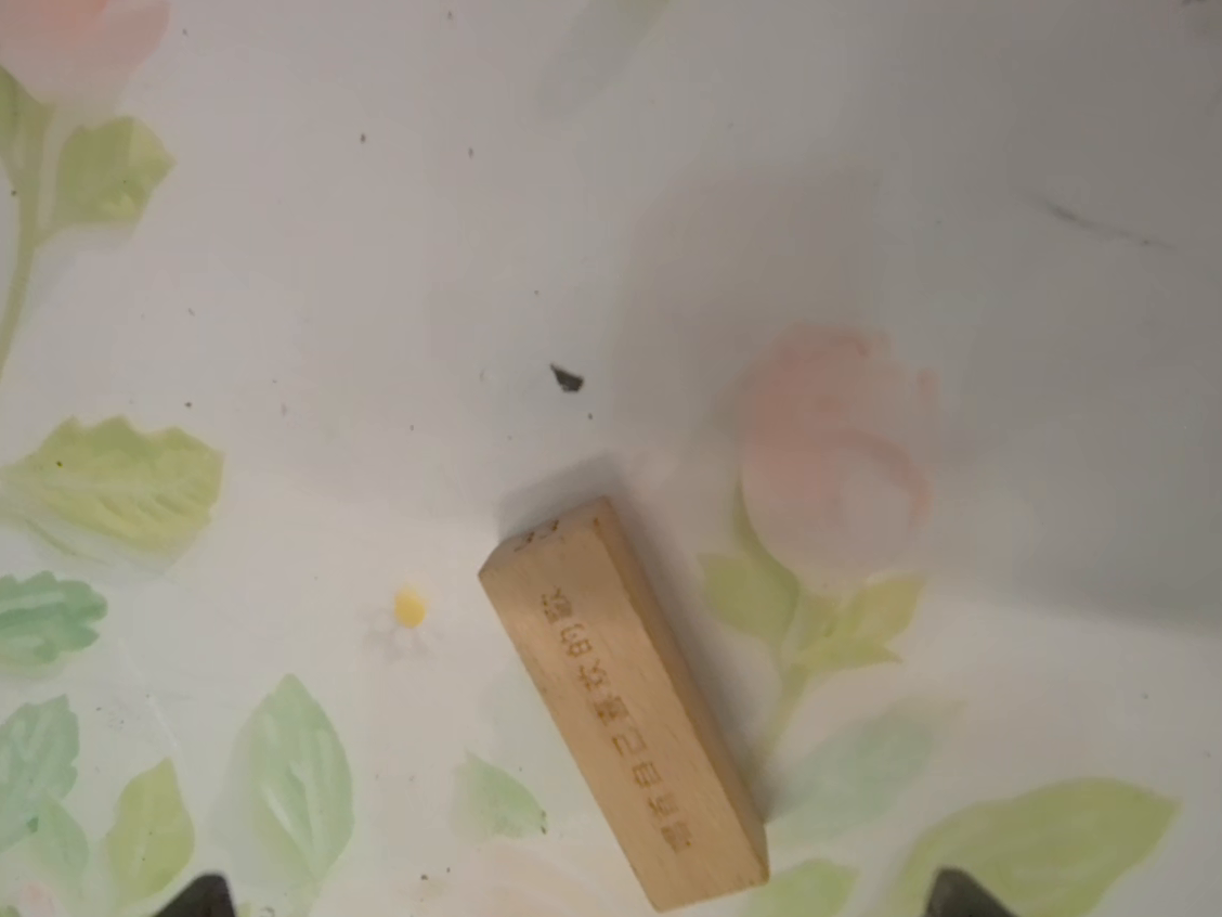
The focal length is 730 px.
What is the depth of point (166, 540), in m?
0.167
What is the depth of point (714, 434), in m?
0.138
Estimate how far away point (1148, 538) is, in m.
0.130
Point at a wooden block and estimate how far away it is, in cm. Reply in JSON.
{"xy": [563, 579], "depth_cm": 13.6}
